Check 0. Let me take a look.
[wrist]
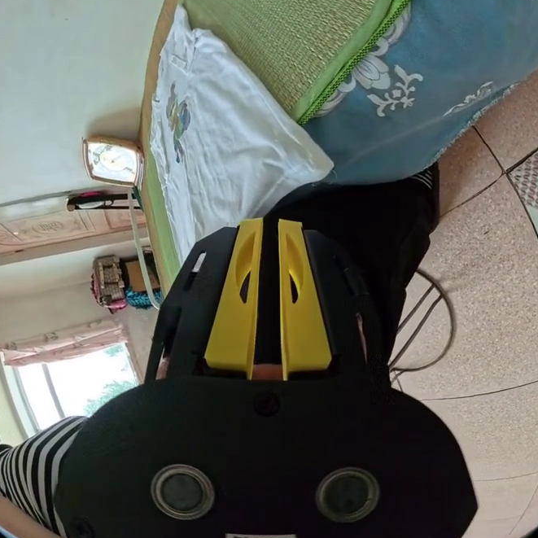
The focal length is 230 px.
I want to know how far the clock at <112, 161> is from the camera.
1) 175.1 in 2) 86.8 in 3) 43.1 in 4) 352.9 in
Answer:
3
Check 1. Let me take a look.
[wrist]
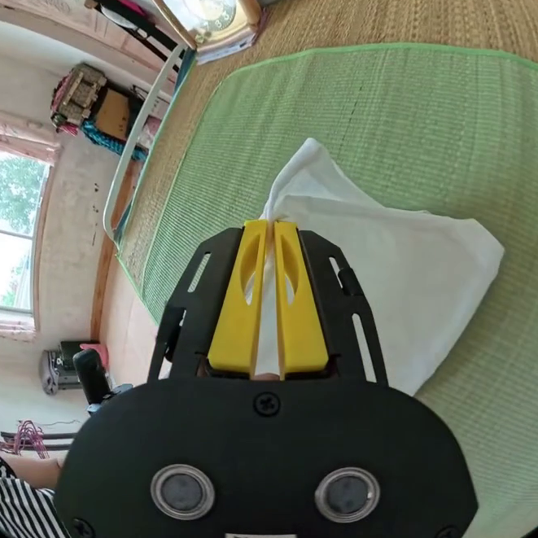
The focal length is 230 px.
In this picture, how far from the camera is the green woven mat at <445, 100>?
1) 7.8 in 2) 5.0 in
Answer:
1
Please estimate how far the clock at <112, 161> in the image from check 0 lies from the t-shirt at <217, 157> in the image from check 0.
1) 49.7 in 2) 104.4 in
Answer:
1
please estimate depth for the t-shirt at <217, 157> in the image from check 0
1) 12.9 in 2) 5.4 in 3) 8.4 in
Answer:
1
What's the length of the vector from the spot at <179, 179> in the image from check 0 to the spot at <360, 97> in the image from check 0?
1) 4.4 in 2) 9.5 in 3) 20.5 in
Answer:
3
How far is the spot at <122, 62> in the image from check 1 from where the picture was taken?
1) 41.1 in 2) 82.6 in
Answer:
1
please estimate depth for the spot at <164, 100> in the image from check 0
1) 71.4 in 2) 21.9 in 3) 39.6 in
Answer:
2
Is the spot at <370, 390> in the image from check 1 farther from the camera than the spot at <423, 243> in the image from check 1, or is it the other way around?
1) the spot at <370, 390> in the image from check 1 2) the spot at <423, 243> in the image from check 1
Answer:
2
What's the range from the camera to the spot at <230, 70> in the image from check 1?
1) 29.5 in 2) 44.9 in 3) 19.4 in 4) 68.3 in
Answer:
3
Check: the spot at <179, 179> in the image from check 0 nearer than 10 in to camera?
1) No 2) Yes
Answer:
1
